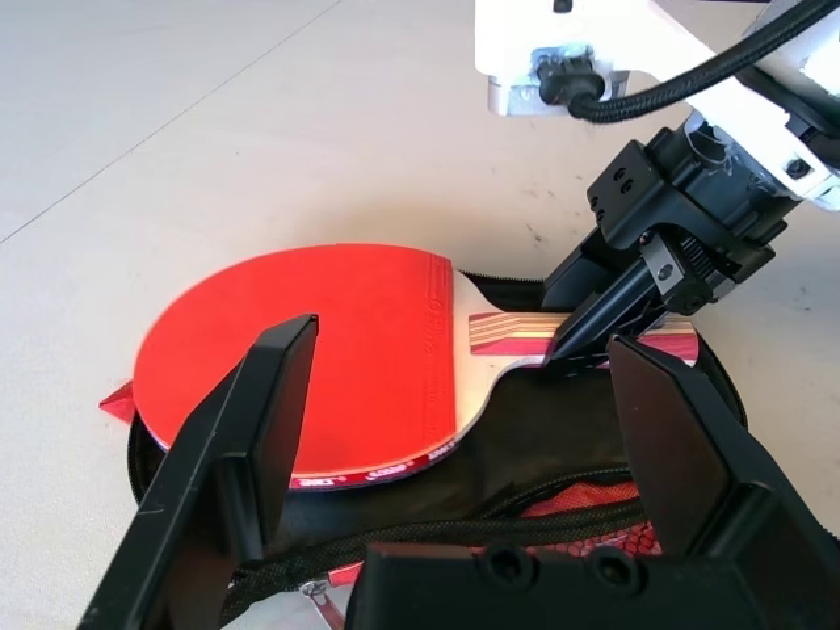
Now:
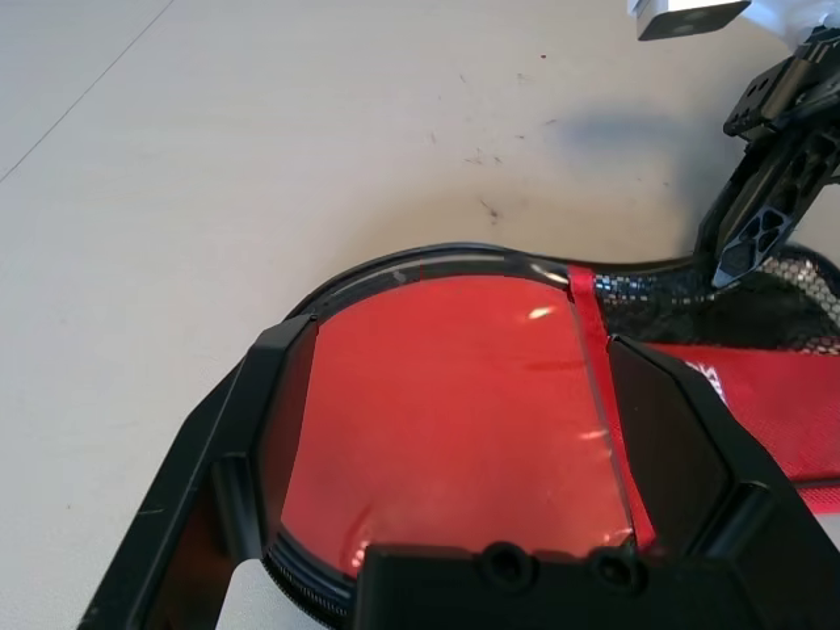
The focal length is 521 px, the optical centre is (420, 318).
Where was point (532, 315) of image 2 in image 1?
moved
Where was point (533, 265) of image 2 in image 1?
moved
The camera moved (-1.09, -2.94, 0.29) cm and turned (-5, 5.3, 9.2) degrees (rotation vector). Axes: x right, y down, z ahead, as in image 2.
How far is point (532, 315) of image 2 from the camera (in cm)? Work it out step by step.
In image 1: it moved, so can't triangulate
Depth ≈ 25.5 cm
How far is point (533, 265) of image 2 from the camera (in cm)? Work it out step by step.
In image 1: it moved, so can't triangulate
Depth ≈ 26.9 cm
